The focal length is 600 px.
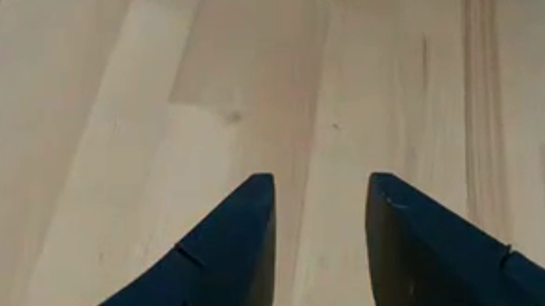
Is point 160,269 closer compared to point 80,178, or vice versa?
point 160,269

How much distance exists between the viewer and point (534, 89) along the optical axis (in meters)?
0.397

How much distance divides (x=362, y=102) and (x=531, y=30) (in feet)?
0.463

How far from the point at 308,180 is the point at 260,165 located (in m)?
0.030

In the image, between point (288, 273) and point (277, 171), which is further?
point (277, 171)

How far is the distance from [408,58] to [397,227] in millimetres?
337

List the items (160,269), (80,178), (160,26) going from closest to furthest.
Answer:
1. (160,269)
2. (80,178)
3. (160,26)

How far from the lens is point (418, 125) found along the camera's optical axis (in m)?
0.381

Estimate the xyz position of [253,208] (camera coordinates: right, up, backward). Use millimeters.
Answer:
(-3, -8, -91)

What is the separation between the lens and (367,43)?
0.411 meters

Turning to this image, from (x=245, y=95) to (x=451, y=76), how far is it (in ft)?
0.452

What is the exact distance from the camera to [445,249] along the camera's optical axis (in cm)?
7.6

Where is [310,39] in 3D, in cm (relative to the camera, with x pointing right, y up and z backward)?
(2.6, 7.8, -41.0)

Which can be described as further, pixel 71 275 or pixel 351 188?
pixel 351 188

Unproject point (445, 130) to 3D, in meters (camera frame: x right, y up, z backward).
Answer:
(0.109, 0.014, -0.379)

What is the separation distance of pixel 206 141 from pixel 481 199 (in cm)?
16.7

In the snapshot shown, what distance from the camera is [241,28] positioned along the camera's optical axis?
1.358 ft

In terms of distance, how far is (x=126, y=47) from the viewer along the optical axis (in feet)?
1.323

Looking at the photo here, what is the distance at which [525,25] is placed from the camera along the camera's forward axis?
1.392ft

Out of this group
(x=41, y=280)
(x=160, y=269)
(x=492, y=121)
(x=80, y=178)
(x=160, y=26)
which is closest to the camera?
(x=160, y=269)

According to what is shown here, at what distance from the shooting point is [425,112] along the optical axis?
0.386 meters

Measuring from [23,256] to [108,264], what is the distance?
1.89 inches

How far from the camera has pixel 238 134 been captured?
1.226 feet
